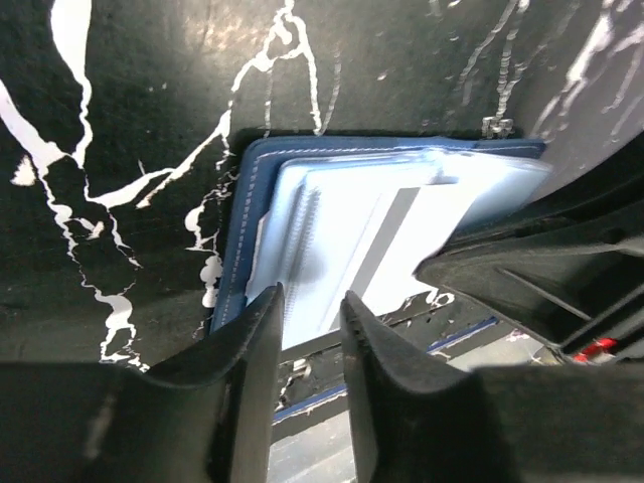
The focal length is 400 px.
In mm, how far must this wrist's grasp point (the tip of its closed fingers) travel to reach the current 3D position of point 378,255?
37

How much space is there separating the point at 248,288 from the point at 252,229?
0.03 m

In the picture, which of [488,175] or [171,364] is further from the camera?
[488,175]

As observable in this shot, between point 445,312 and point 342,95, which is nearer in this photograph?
point 342,95

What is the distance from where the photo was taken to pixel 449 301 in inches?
11.75

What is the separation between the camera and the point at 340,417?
363mm

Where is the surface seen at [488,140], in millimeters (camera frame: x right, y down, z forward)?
(76, -46, 173)

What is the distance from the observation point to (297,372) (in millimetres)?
251

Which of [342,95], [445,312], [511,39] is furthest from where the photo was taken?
[445,312]

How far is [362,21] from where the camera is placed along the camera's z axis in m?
0.11

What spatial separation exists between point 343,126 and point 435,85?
0.124 ft

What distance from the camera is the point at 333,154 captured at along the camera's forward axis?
0.416 feet

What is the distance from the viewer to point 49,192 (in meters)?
0.10

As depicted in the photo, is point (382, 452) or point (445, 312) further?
point (445, 312)

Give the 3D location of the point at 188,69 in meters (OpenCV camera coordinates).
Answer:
(-0.030, -0.041, 0.092)

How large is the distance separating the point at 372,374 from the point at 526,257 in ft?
0.44

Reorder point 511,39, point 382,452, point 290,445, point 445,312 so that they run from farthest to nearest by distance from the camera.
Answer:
point 290,445, point 445,312, point 511,39, point 382,452

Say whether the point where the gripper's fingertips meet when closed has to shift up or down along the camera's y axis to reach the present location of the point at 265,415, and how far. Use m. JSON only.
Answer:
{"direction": "down", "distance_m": 0.025}

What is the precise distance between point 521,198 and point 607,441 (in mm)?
181

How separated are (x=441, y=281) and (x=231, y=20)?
0.488 ft

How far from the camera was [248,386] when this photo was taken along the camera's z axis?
0.07 m

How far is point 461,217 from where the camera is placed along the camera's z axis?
0.18m

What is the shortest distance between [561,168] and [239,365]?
0.24 m

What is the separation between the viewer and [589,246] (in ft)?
0.52

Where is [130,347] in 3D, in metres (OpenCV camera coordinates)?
(-0.070, 0.039, 0.149)

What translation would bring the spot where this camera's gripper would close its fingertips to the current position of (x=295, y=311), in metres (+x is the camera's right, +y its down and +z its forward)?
(-0.006, 0.009, 0.017)

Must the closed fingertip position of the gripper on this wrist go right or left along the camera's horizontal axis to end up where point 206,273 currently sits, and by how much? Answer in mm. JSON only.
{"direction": "left", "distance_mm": 37}
